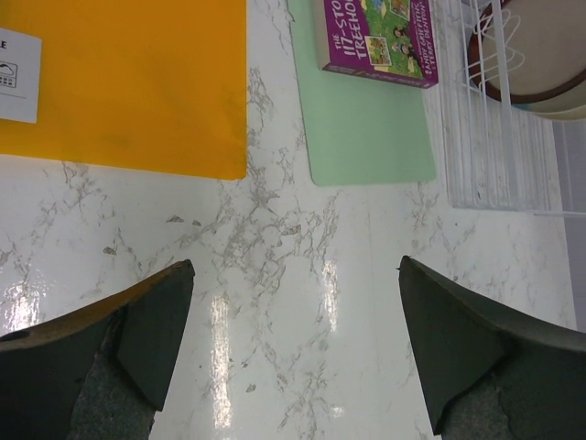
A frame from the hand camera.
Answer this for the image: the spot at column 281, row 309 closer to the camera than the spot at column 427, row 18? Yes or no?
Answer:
yes
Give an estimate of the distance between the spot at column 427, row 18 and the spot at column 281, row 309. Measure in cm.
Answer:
46.4 centimeters
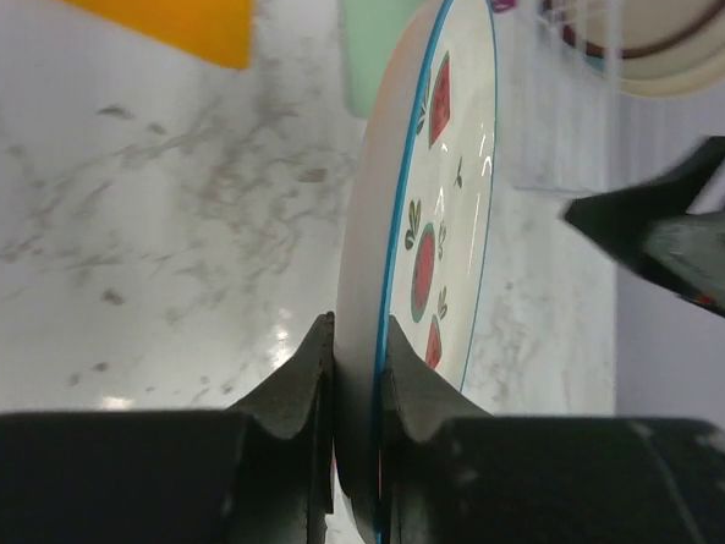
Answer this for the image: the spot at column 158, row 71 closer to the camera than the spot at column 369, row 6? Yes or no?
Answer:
yes
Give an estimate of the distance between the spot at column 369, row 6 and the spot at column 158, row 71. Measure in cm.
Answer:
18.9 centimeters
